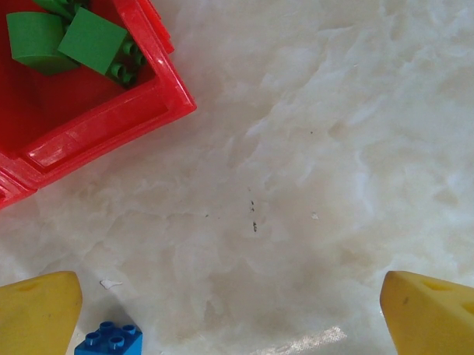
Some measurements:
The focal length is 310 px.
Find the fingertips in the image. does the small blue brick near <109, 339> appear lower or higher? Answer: Lower
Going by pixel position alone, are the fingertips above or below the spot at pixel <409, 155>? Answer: Below
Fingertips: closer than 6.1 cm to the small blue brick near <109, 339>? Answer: No
